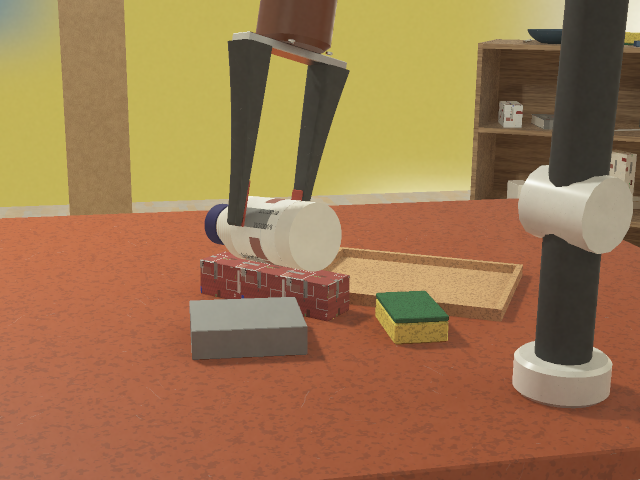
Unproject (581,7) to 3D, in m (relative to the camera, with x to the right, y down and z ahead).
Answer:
(0.216, -0.192, 0.783)

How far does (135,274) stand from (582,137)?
64.3 centimetres

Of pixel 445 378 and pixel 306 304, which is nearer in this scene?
pixel 445 378

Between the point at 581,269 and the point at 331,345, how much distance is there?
0.28 m

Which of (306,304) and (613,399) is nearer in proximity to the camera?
(613,399)

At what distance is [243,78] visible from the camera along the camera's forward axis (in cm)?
62.6

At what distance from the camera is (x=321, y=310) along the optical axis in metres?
1.06

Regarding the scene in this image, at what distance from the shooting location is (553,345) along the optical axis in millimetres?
852

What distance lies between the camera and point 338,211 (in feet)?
5.25

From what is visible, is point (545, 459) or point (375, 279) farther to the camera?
point (375, 279)

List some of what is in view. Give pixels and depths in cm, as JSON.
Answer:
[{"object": "tray", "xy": [433, 275], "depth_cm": 123.1}, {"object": "sponge", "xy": [411, 317], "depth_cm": 99.0}]

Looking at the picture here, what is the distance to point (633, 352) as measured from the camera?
981 mm

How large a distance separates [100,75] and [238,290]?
3315 mm

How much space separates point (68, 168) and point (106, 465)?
3717 millimetres

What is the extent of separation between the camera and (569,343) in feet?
2.78

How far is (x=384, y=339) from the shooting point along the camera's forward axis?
1010 mm

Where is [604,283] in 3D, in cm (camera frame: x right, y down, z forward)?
(36.4, 5.6, 121.5)

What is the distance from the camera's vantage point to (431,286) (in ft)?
3.89
